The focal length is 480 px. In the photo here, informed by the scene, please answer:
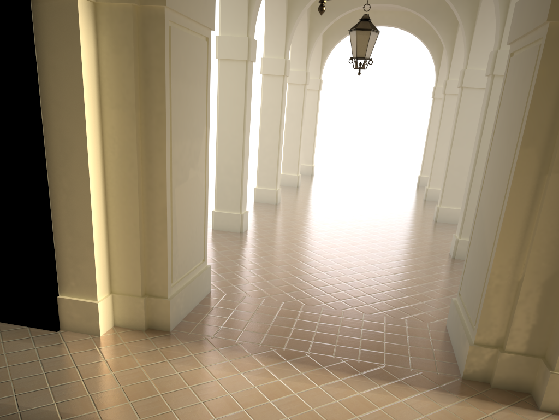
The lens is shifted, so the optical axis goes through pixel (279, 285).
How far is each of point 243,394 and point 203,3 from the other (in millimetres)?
4525

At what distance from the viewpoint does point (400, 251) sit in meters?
10.4

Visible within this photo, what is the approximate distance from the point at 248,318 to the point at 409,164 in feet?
87.2

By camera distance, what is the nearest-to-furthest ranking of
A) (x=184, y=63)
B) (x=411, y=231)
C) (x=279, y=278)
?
(x=184, y=63), (x=279, y=278), (x=411, y=231)

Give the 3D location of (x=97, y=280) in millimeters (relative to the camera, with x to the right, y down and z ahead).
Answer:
(-2117, -65, 5559)

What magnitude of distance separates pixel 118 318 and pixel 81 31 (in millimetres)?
3156

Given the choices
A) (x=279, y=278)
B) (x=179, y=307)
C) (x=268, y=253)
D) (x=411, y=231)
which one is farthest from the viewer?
(x=411, y=231)

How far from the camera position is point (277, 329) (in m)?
6.25

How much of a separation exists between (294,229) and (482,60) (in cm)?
651

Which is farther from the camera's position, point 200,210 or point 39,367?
point 200,210

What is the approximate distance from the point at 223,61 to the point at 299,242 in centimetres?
402

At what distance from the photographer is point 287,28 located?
42.2 ft

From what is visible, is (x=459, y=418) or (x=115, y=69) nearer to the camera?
(x=459, y=418)

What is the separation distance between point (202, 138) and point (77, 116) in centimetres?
175

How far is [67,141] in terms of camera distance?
5.05 metres

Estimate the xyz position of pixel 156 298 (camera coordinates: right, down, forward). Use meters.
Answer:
(-1.51, 0.15, 5.86)

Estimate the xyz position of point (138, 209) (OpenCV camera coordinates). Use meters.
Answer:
(-1.61, -0.88, 5.47)

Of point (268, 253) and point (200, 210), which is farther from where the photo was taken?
point (268, 253)

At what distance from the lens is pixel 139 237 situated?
557 cm

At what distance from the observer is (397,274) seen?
8.82 m

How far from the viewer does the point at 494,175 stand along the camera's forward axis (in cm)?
538

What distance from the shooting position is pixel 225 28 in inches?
377

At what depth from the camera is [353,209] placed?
14504 mm
